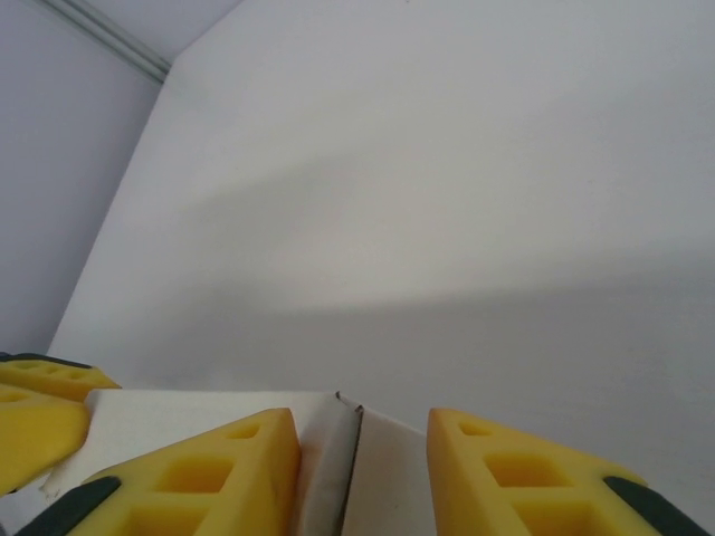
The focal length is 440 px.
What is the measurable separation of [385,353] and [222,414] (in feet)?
0.32

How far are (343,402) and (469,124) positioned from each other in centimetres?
17.6

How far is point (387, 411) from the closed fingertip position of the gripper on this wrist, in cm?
10.4

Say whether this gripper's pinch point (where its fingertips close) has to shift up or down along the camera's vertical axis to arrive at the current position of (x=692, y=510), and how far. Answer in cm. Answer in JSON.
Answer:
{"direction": "down", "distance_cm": 3.1}

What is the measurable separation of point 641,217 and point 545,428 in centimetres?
8.2

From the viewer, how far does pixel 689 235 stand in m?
0.14

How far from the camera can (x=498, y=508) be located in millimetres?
57

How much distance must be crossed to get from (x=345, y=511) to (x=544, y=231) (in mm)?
132

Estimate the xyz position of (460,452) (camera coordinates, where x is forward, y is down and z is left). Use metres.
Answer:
(0.073, 0.031, -0.017)

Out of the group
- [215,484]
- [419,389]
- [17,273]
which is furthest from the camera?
[17,273]

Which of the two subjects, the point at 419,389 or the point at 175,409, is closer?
the point at 175,409

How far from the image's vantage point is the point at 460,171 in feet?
0.72

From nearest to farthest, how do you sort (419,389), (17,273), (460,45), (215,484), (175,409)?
(215,484)
(175,409)
(419,389)
(460,45)
(17,273)

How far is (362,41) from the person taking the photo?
0.33 m

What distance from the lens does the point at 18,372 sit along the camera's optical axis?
18.7 centimetres

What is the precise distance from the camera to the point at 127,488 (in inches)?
2.46

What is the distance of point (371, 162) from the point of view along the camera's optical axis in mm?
268

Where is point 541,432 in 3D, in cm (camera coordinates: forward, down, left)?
(15.0, 5.7, -6.3)

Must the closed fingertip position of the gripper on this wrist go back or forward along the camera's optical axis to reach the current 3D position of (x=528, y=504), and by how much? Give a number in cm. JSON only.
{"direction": "back", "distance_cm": 3.5}

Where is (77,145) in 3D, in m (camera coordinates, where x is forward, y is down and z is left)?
(0.657, -0.185, 0.429)

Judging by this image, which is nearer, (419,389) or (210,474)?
(210,474)

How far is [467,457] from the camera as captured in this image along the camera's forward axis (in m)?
0.07

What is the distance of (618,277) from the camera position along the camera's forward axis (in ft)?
0.50

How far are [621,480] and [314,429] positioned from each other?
59mm

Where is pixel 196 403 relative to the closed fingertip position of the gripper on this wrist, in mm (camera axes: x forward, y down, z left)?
(38, 6, 50)

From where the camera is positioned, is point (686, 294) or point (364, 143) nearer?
point (686, 294)

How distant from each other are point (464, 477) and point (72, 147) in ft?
2.52
